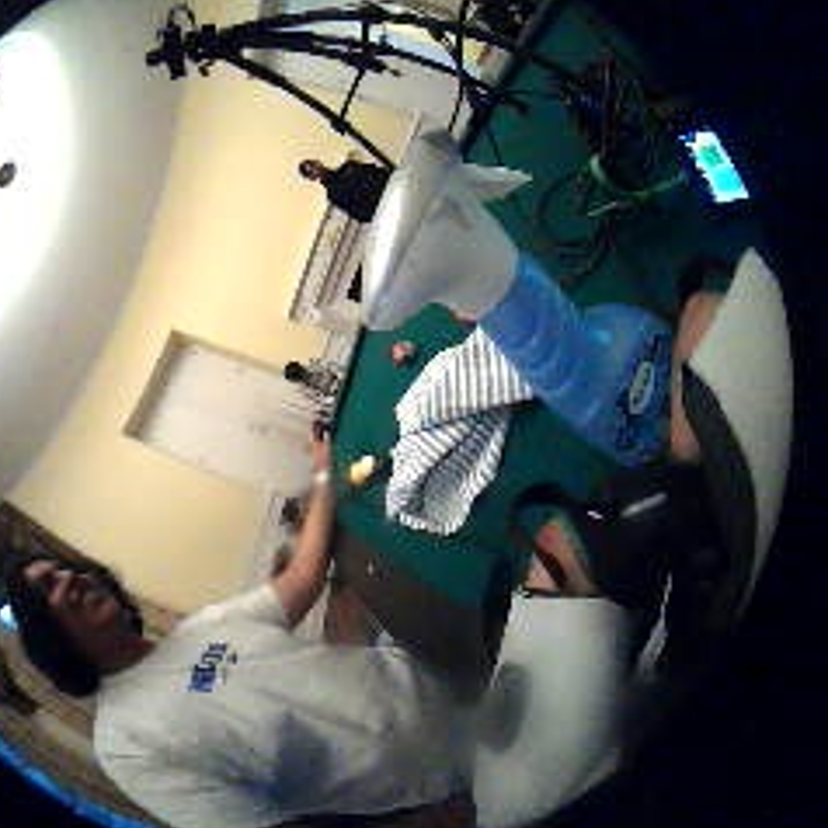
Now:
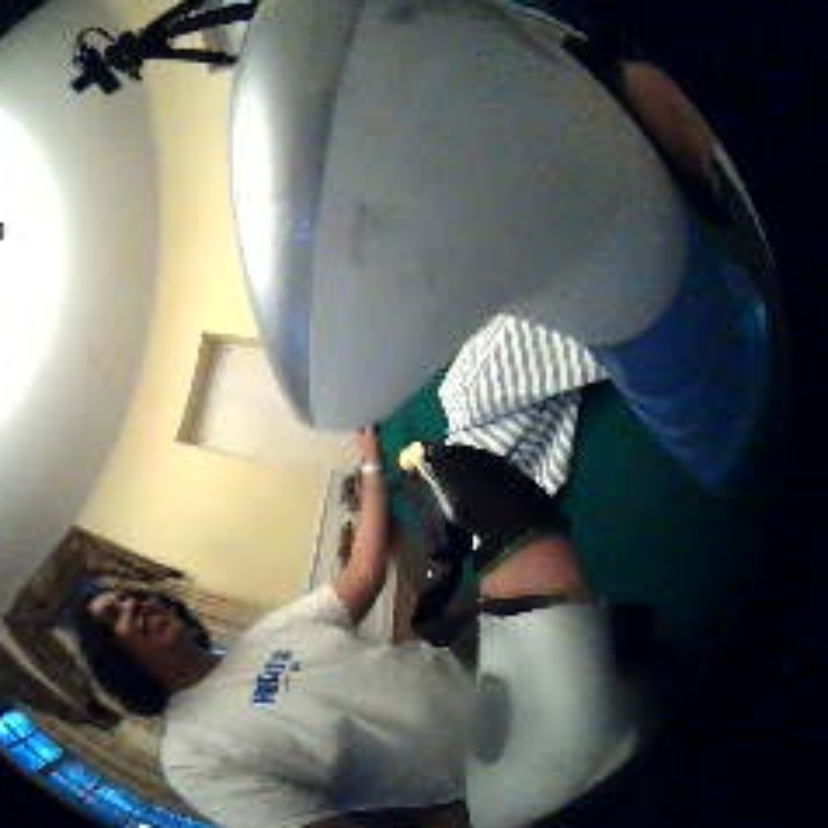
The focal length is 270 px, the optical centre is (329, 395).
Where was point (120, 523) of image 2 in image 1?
[51, 507]
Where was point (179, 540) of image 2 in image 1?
[108, 535]
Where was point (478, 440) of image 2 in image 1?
[424, 441]
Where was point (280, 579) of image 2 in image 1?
[208, 587]
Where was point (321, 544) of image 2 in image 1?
[255, 560]
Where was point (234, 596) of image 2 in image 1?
[157, 601]
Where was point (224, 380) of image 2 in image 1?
[182, 382]
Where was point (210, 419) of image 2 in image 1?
[160, 418]
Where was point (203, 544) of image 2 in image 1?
[133, 542]
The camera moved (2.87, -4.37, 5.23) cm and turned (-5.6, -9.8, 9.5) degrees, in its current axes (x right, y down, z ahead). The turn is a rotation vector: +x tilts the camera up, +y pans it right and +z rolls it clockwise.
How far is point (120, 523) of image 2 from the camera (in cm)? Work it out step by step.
In image 1: (51, 507)
Lens distortion: too large to triangulate
Depth ≈ 230.6 cm
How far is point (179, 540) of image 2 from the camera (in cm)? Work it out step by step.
In image 1: (108, 535)
Lens distortion: too large to triangulate
Depth ≈ 231.5 cm
